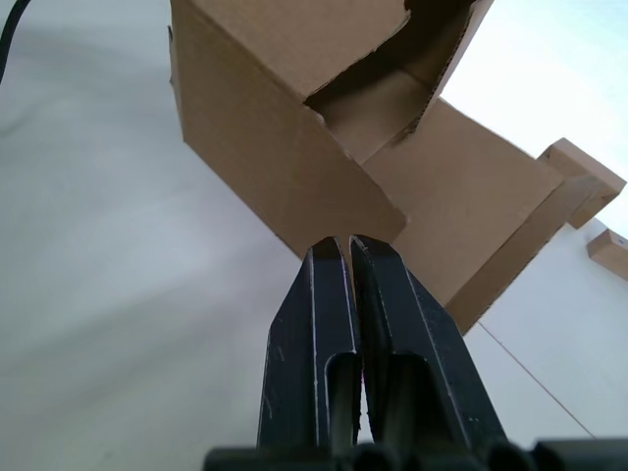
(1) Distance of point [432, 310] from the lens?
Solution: about 6.7 cm
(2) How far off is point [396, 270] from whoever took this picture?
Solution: about 7.4 cm
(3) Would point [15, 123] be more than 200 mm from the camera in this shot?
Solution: yes
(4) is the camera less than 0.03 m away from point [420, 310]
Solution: no
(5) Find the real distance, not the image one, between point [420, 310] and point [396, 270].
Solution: about 1.0 cm
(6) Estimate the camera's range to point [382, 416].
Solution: about 6.5 cm
